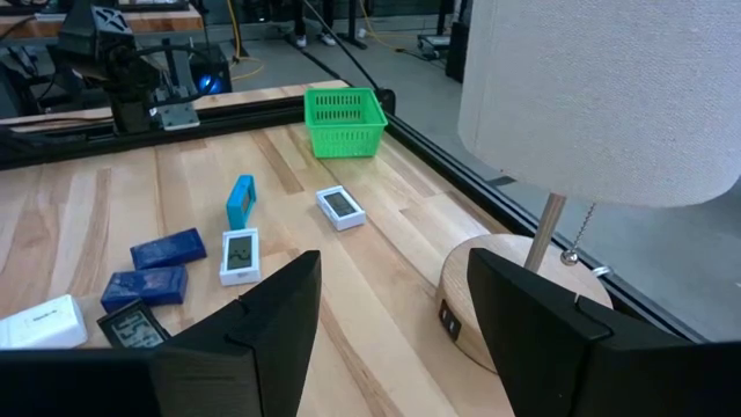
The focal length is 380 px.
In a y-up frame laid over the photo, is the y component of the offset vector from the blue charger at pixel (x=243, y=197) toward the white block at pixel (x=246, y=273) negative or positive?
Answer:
Negative
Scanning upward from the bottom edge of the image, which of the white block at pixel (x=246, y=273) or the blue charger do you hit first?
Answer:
The white block
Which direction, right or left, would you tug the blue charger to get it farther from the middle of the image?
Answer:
Left
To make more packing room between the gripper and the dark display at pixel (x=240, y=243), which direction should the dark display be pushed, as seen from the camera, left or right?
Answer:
Left
